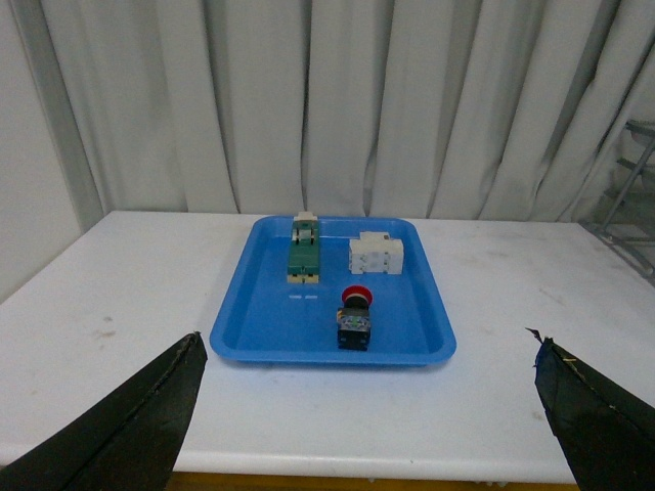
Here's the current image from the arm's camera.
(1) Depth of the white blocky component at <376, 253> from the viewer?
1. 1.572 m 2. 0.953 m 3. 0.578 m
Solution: 3
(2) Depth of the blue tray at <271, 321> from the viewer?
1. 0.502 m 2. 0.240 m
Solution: 1
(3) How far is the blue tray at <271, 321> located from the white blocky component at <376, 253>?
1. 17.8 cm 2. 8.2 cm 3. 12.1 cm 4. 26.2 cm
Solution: 1
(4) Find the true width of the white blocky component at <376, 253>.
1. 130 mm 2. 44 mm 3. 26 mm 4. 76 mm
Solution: 4
